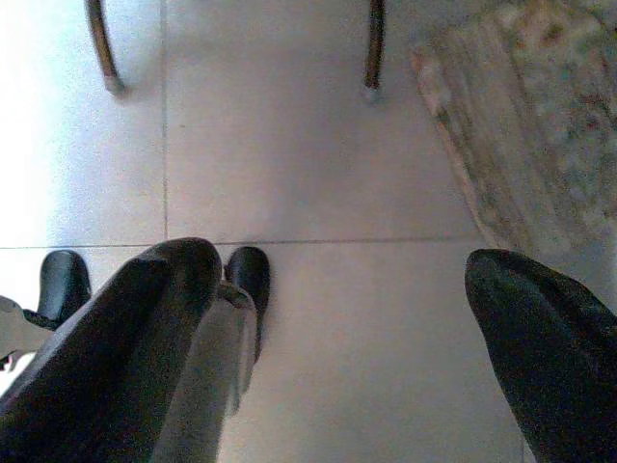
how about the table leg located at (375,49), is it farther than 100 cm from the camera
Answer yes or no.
no
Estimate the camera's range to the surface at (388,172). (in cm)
roughly 63.3 cm
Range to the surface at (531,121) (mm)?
roughly 642 mm
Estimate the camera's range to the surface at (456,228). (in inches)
roughly 25.2 in
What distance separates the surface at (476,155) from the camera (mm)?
roughly 643 mm
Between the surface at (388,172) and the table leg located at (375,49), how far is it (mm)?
roughly 184 mm
